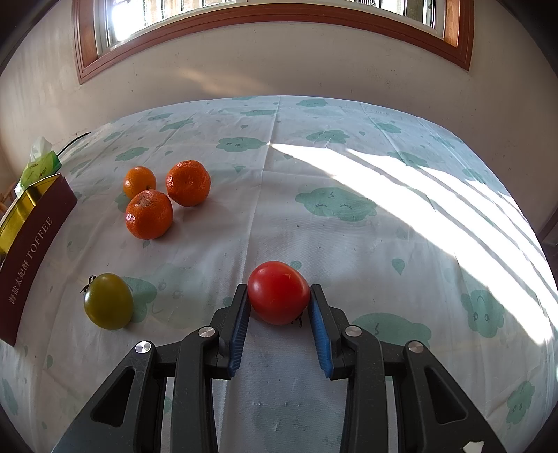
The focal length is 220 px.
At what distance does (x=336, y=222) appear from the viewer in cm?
16.6

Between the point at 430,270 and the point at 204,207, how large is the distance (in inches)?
7.71

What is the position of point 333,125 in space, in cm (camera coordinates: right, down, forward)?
(8.9, -17.5, 29.8)

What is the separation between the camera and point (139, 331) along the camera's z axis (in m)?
0.108

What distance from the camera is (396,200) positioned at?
0.185 metres

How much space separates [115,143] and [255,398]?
1.566 ft

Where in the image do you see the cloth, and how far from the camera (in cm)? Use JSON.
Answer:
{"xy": [401, 182], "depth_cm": 20.6}

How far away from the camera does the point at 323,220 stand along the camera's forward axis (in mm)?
167

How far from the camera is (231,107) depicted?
0.366 m

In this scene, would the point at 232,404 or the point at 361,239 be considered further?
the point at 361,239

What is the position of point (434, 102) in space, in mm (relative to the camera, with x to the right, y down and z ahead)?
(526, -450, 463)

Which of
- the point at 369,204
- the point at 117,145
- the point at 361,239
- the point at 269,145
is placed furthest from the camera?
the point at 117,145

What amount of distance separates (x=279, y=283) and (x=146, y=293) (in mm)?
97

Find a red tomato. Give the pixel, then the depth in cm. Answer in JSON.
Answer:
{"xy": [279, 292], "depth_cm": 10.0}

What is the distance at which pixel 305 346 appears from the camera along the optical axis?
108mm

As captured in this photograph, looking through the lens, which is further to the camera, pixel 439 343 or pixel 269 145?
pixel 269 145

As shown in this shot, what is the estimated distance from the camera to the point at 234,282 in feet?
0.437

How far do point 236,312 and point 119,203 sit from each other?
195 millimetres

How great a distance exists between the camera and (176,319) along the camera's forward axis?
0.116 meters
